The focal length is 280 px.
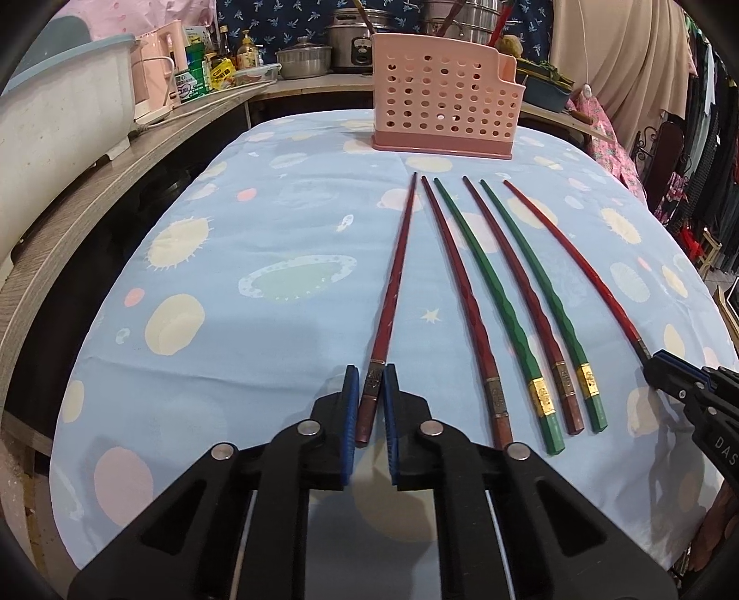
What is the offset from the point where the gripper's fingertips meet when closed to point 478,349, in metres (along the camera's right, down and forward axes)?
(0.056, -0.009, 0.006)

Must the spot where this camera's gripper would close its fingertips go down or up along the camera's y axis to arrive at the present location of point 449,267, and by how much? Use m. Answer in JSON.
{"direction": "up", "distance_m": 0.055}

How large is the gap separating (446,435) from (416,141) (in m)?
0.320

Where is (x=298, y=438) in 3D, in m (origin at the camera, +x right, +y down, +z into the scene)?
(-0.020, 0.039, 0.071)

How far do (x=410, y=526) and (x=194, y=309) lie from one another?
0.166 metres

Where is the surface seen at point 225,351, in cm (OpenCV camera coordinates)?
(-7.7, 2.8, 13.7)

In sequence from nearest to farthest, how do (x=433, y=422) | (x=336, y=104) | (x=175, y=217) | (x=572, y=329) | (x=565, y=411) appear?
(x=433, y=422) < (x=565, y=411) < (x=572, y=329) < (x=175, y=217) < (x=336, y=104)

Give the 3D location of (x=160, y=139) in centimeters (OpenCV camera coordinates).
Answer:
(-25.7, -19.5, 23.4)

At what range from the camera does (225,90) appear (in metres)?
0.491

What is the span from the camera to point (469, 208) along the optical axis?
220mm

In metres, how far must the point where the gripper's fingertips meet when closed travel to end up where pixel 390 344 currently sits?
0.019

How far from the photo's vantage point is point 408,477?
0.063 metres

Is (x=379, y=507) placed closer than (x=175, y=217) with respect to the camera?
Yes

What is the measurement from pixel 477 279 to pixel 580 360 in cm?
8.2

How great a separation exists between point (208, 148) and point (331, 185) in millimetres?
459

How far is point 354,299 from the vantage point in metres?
0.159

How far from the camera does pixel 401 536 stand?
0.083 metres

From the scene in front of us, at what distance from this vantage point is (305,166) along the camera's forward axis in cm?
27.5

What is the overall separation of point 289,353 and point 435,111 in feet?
0.970

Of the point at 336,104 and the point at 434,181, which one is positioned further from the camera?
the point at 336,104

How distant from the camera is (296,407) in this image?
0.120 meters

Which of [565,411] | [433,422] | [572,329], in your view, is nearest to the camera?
[433,422]

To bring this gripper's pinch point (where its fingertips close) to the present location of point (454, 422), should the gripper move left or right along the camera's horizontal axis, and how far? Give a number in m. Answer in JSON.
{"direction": "right", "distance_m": 0.038}

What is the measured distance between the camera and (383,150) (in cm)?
30.6

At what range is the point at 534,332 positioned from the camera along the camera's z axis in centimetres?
14.3

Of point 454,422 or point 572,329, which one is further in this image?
point 572,329

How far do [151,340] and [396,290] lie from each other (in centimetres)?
15.7
